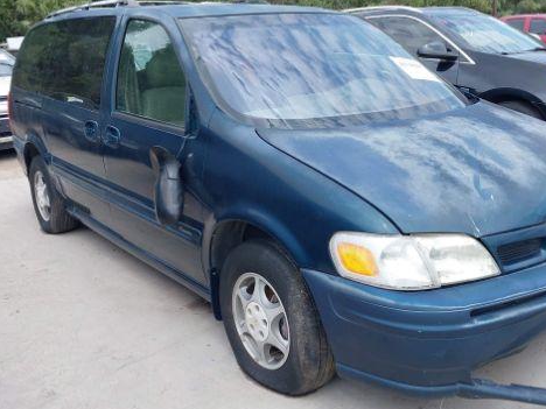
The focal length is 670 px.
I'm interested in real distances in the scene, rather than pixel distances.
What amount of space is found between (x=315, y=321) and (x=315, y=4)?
1791 cm

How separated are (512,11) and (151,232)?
27.1 metres

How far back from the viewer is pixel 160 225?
12.1 ft

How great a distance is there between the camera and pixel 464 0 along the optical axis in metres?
22.0

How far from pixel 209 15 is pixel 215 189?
118 cm

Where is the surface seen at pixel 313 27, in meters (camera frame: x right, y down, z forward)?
(0.23, -1.03, 3.87)

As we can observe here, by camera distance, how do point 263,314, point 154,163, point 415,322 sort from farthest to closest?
1. point 154,163
2. point 263,314
3. point 415,322

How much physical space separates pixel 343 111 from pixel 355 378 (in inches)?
52.8

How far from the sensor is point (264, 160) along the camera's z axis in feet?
9.39

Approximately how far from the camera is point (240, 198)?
9.66 ft

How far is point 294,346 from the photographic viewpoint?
111 inches

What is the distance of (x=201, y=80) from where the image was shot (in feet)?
10.9

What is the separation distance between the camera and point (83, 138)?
174 inches

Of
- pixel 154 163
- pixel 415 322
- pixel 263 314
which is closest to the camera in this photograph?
pixel 415 322

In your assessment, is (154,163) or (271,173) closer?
(271,173)

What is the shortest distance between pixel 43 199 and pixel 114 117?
2.06 meters

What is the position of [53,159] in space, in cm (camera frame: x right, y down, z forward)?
(-170, -35, 515)

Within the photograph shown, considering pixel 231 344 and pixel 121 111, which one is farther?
pixel 121 111

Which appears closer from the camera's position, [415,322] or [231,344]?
[415,322]

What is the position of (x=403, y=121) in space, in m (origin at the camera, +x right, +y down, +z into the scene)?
(0.64, -0.41, 3.28)

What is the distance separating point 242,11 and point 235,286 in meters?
1.67

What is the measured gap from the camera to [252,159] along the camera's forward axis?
2.91 meters

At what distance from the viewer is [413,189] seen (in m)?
2.63
